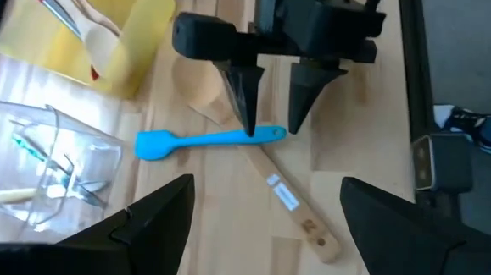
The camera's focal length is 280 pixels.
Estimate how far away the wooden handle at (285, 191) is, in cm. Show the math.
Actual size ≈ 14.1 cm
Edges: (253, 146), (334, 258)
Apparent size = √((334 − 253)² + (258 − 146)²) = 138 px
Distance from the camera = focal length × actual size / apparent size = 280 × 14.1 / 138 = 28.6 cm
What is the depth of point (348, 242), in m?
0.26
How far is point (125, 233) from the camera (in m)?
0.06
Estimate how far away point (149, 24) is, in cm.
38.5
